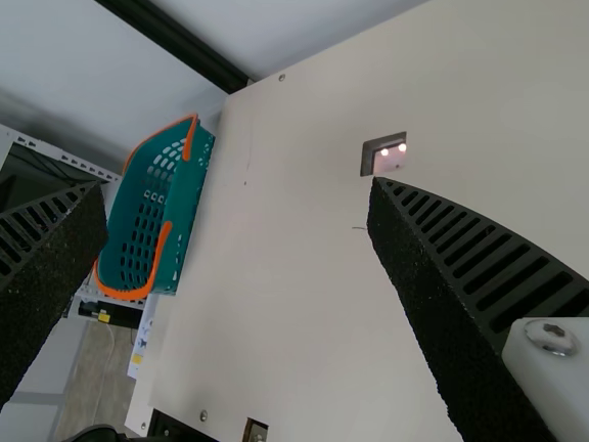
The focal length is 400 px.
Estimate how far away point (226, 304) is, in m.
0.61
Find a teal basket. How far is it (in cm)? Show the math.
Pixel: (140, 262)
Opposite edges: (130, 300), (174, 123)
Span in pixels = √((174 − 130)² + (300 − 123)²) = 182 px
True span ≈ 38.5 cm
Distance = focal length × true span ÷ span in pixels = 400 × 38.5 ÷ 182 = 84.6 cm
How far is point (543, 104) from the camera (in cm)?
38.3
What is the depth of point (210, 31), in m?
0.74
